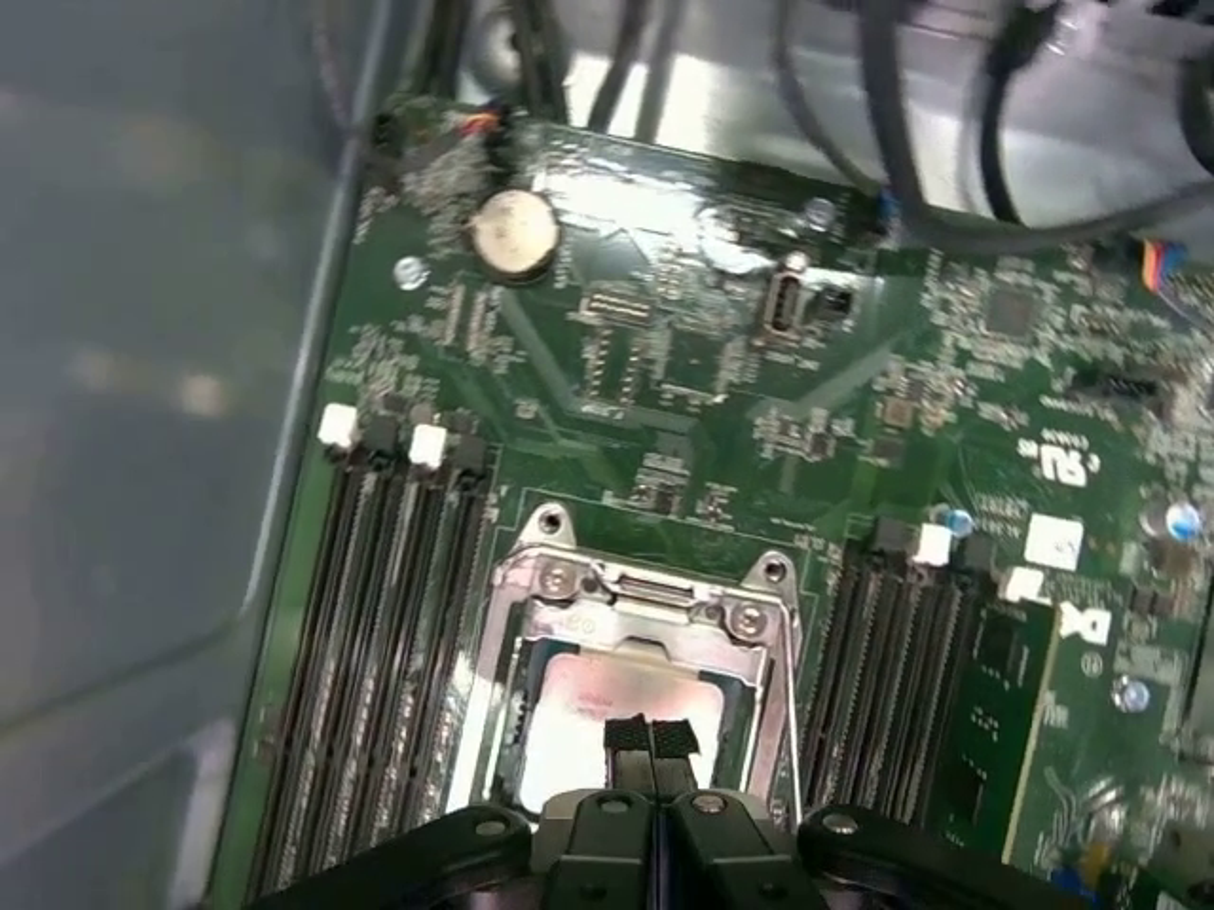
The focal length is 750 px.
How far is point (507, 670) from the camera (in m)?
0.181
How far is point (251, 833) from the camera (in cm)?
18.4
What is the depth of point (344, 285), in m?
0.185
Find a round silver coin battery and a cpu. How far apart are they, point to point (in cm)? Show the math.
Round silver coin battery: pixel (513, 232), depth ≈ 17.9 cm
Cpu: pixel (566, 736), depth ≈ 17.6 cm
Offset across the image ≈ 12.0 cm
Depth offset = 17.9 - 17.6 = 0.3 cm
Distance = √(offset across the image² + depth offset²) = √(12.0² + 0.3²) = 12.0 cm
